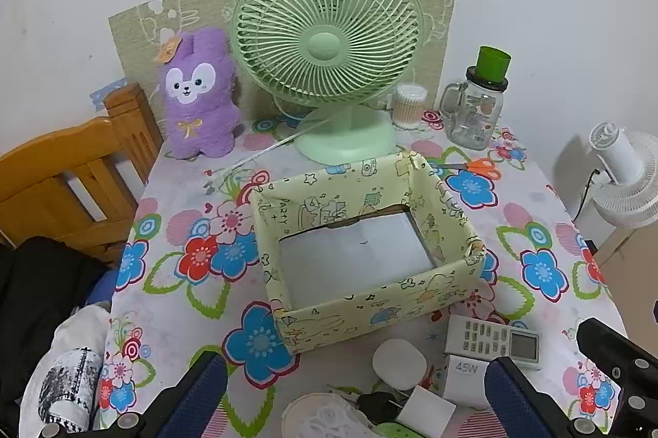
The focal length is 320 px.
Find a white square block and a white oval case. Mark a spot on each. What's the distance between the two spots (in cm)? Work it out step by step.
White square block: at (426, 412), depth: about 27.0 cm
White oval case: at (398, 363), depth: about 30.5 cm
Difference in the image plane: about 4.6 cm
Depth difference = 30.5 - 27.0 = 3.5 cm
Straight-line distance = sqrt(difference in the image plane^2 + depth difference^2) = sqrt(4.6^2 + 3.5^2) = 5.8 cm
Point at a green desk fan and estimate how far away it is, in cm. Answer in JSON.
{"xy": [330, 49], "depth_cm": 27.9}
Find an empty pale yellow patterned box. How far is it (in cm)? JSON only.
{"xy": [366, 245], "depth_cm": 39.0}
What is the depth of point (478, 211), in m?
0.439
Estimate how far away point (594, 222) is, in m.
1.076
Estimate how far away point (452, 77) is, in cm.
53.7
